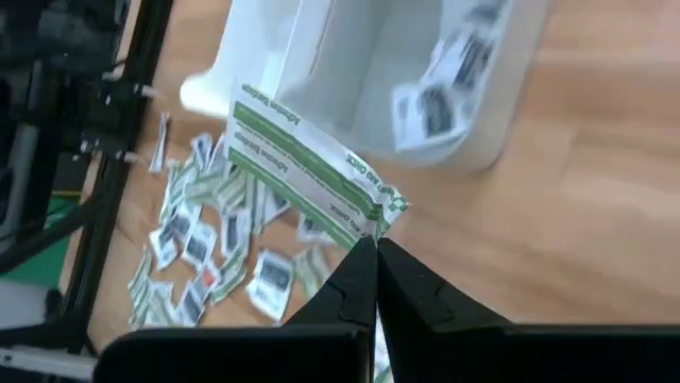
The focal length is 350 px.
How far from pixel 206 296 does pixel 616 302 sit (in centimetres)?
36.3

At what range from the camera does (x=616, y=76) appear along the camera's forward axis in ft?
0.621

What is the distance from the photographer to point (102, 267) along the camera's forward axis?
563mm

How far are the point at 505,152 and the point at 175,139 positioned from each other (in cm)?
42.7

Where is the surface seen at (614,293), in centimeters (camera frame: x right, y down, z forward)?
(14.0, 5.3, 17.7)

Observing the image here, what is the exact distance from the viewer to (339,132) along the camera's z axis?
280 millimetres

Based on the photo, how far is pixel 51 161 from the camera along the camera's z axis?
75.5 centimetres

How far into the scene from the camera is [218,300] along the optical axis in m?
0.369

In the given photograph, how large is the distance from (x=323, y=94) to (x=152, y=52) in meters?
0.434

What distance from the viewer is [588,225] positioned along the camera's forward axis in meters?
0.188

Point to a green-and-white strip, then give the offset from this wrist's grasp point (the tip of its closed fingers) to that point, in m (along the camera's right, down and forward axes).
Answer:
[309, 181], offset (-0.024, -0.022, 0.018)

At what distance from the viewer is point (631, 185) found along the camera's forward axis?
17.9cm

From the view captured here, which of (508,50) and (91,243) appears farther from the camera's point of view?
(91,243)

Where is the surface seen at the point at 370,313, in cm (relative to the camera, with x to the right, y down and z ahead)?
(0.4, 2.2, 6.2)

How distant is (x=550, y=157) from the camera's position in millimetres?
203

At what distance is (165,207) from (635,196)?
1.578ft

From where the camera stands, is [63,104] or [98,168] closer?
[63,104]

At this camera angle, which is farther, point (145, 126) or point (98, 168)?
point (98, 168)
